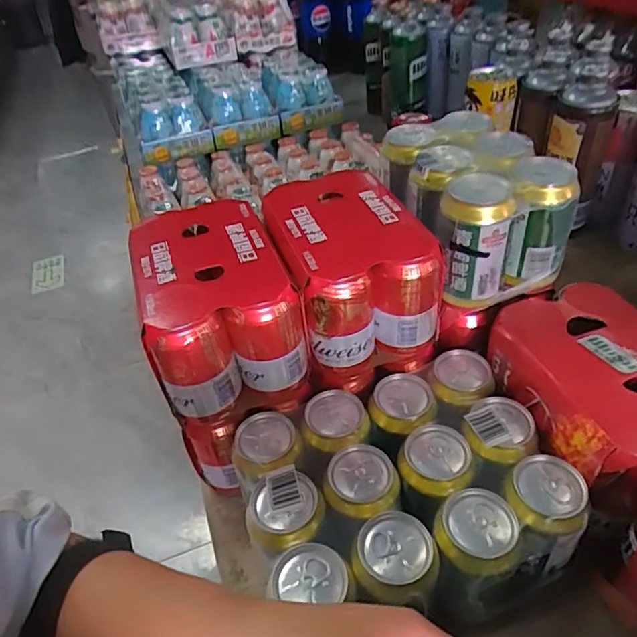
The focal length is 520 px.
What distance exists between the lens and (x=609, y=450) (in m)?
0.388

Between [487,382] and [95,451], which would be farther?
[95,451]

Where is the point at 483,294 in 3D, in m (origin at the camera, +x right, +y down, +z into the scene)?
(0.153, -0.023, 0.486)

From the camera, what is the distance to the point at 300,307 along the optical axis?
0.458 m

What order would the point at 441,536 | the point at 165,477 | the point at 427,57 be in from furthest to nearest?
1. the point at 165,477
2. the point at 427,57
3. the point at 441,536

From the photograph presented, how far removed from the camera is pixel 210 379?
433 mm

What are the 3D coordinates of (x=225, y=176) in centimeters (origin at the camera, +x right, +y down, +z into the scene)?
(-16.4, -25.0, 92.3)

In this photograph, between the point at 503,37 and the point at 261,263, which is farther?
the point at 503,37

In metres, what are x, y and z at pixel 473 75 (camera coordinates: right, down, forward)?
(0.201, -0.315, 0.678)

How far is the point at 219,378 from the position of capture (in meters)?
0.443

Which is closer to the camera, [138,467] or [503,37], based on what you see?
[503,37]

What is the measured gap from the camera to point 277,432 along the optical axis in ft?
1.544

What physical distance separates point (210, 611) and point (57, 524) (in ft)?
0.401

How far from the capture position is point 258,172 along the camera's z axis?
0.918 m

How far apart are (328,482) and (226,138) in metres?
0.747

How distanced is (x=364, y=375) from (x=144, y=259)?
235 mm

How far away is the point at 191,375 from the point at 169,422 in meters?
1.416

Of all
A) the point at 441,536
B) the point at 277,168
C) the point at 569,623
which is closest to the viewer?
the point at 441,536

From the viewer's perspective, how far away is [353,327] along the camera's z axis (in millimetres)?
463

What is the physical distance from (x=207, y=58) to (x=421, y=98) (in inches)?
18.19

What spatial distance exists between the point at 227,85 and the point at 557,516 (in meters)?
0.906

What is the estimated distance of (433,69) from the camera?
1.090 metres

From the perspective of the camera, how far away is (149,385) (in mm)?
1865
